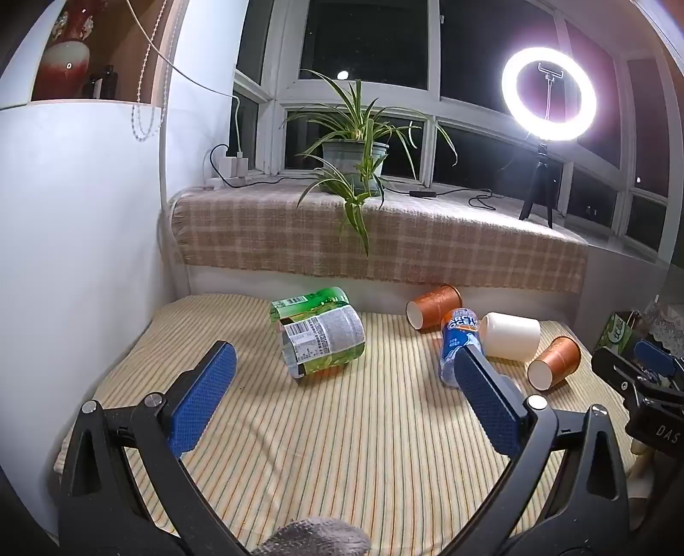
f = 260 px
Input: Please report the distance between the lens and the white cup seen at (x=511, y=336). (in mm)
Output: 337
Input: So which is further, the green bottle seen at (x=318, y=336) or the spot at (x=315, y=99)?
Output: spot at (x=315, y=99)
Input: How much farther from the viewer is the spot at (x=528, y=232) than the striped mat seen at (x=342, y=427) in mm?
Output: 168
Input: what's the real distance the striped mat seen at (x=342, y=427) to the green bottle seen at (x=318, y=336)
(in mm)
Output: 112
Input: How far is it from the spot at (x=449, y=344) over to the white cup seen at (x=511, y=336) in mm?
Output: 117
